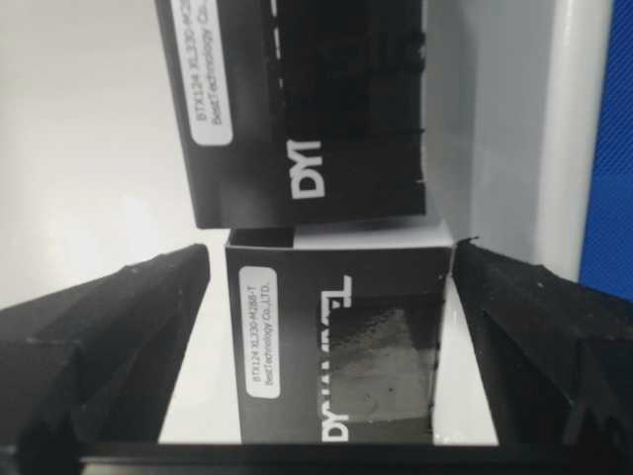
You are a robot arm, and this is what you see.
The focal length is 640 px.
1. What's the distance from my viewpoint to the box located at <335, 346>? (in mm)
Estimated at 142 mm.
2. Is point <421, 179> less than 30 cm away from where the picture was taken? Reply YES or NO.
YES
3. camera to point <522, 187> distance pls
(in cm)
Somewhere near 15.2 cm.
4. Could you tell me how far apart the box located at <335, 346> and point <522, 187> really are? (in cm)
It comes to 5.8 cm.
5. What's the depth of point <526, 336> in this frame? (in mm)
Close to 108 mm.
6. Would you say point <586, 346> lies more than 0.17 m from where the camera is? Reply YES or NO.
NO
